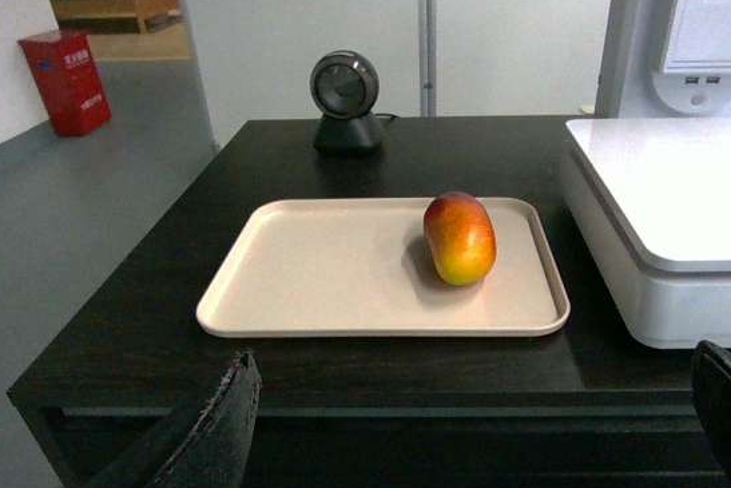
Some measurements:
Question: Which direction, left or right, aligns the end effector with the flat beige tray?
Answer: left

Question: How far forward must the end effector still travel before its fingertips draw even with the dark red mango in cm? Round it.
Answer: 31 cm

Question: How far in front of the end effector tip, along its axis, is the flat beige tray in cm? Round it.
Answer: 31 cm

